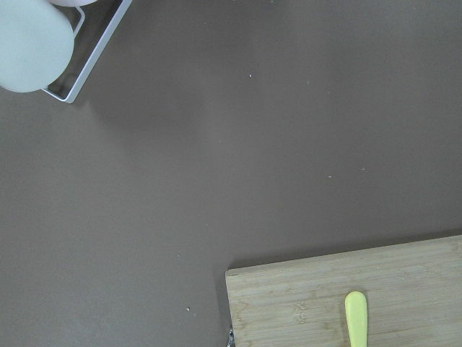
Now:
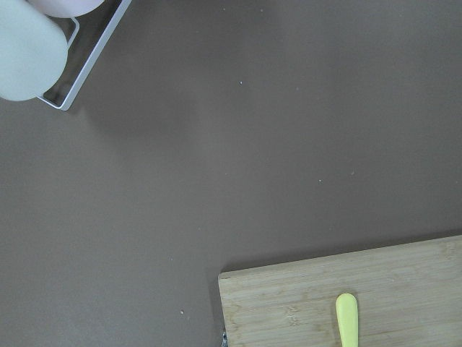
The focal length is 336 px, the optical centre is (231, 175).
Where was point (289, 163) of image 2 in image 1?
[299, 159]
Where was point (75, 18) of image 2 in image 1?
[80, 7]
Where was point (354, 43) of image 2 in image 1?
[366, 36]
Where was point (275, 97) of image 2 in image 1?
[285, 91]
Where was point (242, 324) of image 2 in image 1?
[249, 321]
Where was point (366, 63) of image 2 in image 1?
[378, 57]
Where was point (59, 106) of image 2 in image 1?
[64, 99]
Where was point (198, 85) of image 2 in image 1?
[206, 78]
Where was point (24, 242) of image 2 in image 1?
[28, 237]
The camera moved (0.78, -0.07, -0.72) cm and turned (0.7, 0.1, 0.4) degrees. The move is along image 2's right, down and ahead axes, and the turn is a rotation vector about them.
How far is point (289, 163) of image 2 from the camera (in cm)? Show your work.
In image 1: (299, 159)
Lens distortion: small
With the camera's turn undone = (299, 159) rotated by (-0.7, -0.1, -0.4) degrees = (298, 163)
Disparity in x = 298 - 289 = 9 px, too small to triangulate
Depth by eye ≈ 36.5 cm
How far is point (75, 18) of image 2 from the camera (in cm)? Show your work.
In image 1: (80, 7)
Lens distortion: small
With the camera's turn undone = (80, 7) rotated by (-0.7, -0.1, -0.4) degrees = (79, 13)
Disparity in y = 13 - 18 = -5 px, too small to triangulate
Depth by eye ≈ 35.4 cm
